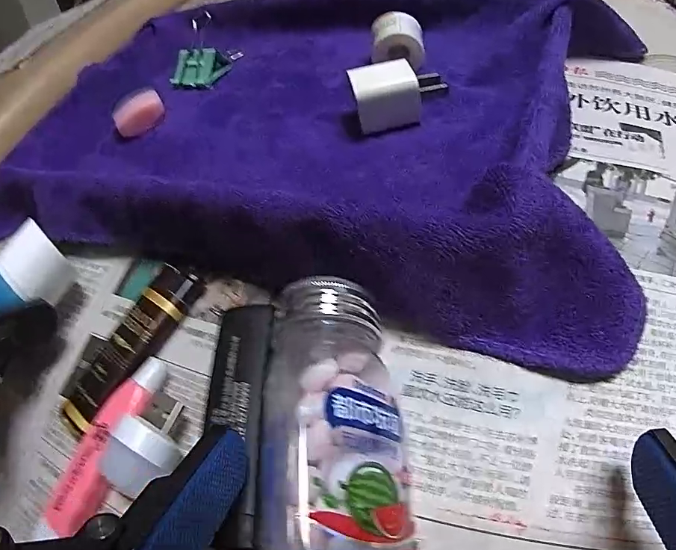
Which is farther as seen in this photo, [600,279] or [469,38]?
[469,38]

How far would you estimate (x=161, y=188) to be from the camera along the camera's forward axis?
164mm

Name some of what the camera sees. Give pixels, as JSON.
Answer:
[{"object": "tube", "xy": [16, 273]}, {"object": "clear candy jar", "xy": [348, 441]}]

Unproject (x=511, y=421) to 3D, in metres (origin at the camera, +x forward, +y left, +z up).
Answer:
(0.120, -0.048, -0.042)

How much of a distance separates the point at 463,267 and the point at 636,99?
173 mm

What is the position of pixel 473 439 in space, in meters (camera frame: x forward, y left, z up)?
(0.120, -0.037, -0.046)

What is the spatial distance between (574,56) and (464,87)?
9.2 cm

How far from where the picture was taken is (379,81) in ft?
0.619

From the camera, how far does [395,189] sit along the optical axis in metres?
0.179

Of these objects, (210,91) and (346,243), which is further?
(210,91)

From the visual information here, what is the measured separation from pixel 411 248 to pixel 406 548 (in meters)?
0.078

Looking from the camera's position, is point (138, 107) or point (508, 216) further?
point (138, 107)

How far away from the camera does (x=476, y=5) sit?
0.239 metres

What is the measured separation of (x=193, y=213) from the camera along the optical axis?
15.9cm

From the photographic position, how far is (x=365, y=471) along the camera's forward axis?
94mm

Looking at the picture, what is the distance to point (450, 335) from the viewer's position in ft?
0.445

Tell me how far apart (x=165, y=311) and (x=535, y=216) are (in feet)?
0.430

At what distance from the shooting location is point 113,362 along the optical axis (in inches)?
6.16
